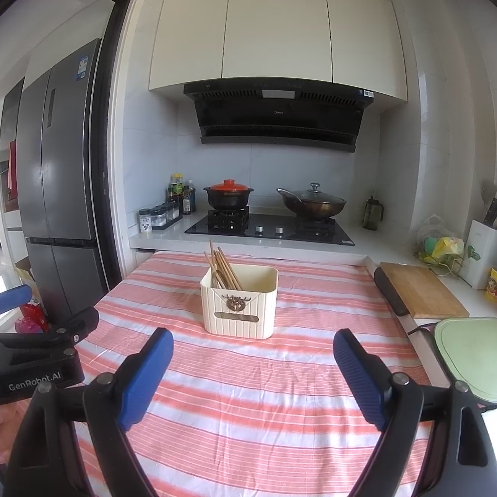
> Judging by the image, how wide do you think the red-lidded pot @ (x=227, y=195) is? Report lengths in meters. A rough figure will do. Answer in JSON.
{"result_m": 0.20}
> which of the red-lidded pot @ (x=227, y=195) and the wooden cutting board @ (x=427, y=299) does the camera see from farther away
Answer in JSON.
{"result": "red-lidded pot"}
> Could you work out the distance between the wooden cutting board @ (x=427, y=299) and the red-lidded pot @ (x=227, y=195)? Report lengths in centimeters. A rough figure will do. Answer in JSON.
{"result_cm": 92}
